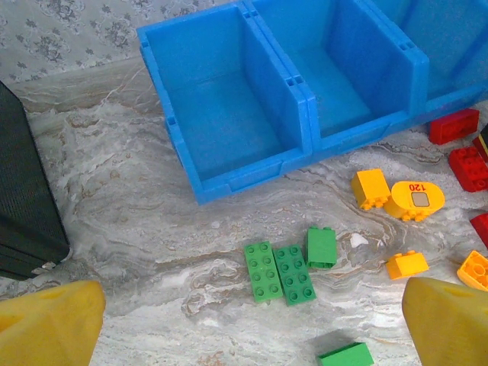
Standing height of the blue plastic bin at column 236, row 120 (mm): 114
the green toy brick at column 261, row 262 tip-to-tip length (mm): 62
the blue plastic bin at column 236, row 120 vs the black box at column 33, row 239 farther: blue plastic bin
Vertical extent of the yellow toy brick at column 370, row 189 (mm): 32
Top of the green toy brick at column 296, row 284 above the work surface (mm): 24
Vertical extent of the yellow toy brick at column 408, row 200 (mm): 32
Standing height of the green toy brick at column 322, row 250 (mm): 32
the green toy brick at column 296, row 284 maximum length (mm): 62
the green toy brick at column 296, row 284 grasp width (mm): 33
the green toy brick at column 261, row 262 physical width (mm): 30
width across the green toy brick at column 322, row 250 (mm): 32
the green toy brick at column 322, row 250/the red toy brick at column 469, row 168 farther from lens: red toy brick
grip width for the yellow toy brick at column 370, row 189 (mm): 40
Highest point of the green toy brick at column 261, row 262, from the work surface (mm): 24
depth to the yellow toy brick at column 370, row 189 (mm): 369
